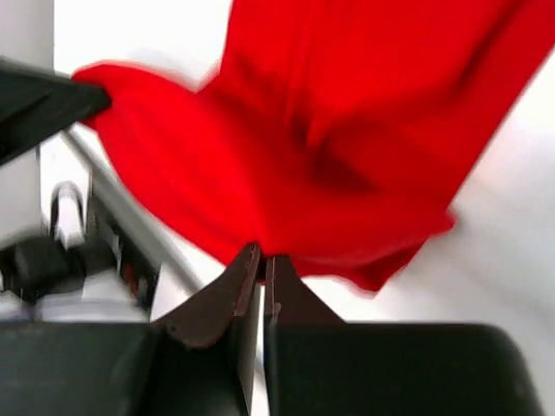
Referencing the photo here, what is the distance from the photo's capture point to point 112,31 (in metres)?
0.471

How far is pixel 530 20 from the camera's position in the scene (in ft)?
0.638

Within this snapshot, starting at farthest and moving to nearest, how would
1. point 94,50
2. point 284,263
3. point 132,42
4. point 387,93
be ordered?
point 94,50 → point 132,42 → point 387,93 → point 284,263

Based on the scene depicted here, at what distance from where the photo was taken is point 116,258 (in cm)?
57.2

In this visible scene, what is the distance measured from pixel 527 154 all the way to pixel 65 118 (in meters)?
0.292

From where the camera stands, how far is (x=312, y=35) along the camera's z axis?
0.265 metres

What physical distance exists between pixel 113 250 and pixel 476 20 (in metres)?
0.524

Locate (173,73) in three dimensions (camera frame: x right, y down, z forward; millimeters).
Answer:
(-105, -135, 406)

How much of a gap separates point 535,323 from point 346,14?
0.212m

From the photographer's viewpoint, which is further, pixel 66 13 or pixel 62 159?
pixel 62 159

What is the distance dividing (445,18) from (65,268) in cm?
48.8

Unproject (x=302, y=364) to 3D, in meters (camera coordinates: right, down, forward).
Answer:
(0.002, 0.013, 0.034)

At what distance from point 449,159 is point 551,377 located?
137 mm

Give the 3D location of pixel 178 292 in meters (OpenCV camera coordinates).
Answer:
(-0.121, 0.103, 0.494)

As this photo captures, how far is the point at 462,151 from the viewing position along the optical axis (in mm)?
227

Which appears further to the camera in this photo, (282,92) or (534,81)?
(282,92)

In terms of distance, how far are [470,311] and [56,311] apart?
0.484m

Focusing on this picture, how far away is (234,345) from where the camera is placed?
7.5 centimetres

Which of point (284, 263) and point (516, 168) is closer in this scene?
point (284, 263)

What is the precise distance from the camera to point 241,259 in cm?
12.6

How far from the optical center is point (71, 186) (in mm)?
654

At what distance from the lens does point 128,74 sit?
0.274 meters

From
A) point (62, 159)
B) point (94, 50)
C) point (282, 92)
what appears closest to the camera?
point (282, 92)
